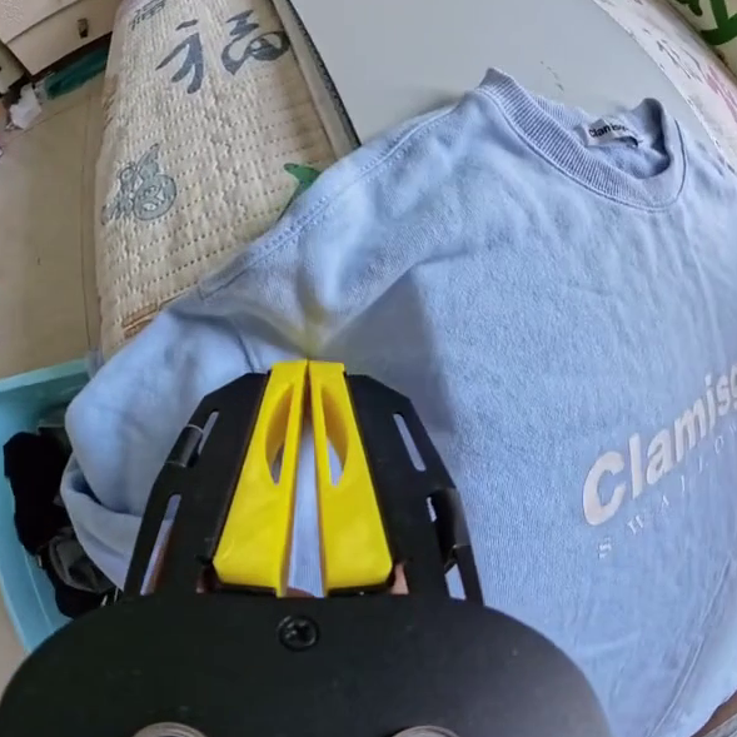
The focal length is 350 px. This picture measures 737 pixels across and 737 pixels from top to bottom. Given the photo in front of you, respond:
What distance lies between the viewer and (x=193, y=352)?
0.524ft

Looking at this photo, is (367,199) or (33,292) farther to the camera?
(33,292)

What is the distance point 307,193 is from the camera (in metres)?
0.151

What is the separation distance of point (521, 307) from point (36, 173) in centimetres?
123.6

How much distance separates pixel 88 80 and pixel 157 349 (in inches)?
51.66

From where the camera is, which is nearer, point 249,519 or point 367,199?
point 249,519

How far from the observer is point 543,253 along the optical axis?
180 mm

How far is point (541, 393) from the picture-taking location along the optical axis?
170mm

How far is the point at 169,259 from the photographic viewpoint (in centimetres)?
17.7

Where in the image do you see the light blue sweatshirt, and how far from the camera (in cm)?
[504,345], 17.0 cm

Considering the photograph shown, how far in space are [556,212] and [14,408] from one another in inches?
26.78

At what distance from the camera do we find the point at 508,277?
0.175 meters

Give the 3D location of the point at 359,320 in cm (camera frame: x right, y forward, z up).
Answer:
(-0.4, 16.9, 2.3)

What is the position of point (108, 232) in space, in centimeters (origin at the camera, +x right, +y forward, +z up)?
(-17.7, 18.7, 9.5)

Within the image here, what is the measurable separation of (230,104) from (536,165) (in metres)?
0.210

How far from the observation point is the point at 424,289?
168 mm

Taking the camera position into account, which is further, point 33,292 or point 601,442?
point 33,292

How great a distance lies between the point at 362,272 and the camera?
0.163m
